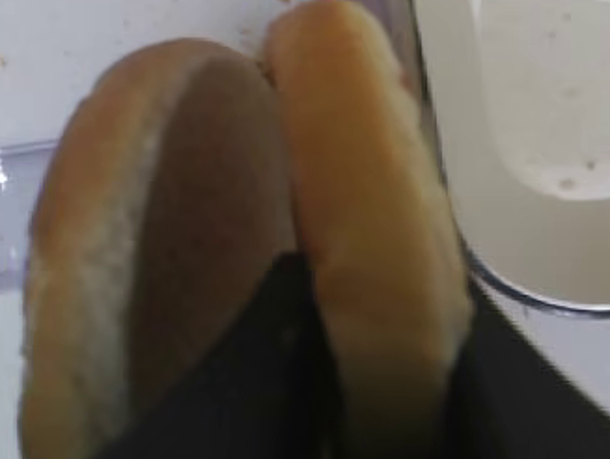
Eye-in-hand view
**Question:** Which has the larger depth value, pixel (32, 10) or pixel (222, 172)?
**Answer:** pixel (32, 10)

**Question:** Could you estimate how far pixel (551, 8) is from the camera? (Unit: millimetres)
**Answer:** 164 millimetres

**Question:** For this photo, is pixel (224, 372) or pixel (86, 426) closer to the camera?
**Answer:** pixel (224, 372)

**Question:** Give me the range from the camera to pixel (53, 258). (Unit: millimetres)
**Answer:** 116 millimetres

**Question:** How far does the camera sit from pixel (560, 353)? (Unit: millimetres)
**Answer:** 216 millimetres

**Question:** How far do you reckon pixel (222, 172) is from pixel (560, 353)? (Unit: millimetres)
**Answer:** 112 millimetres

**Question:** Distance, pixel (224, 372) to pixel (53, 258)? (Unit: millimetres)
**Answer:** 37 millimetres

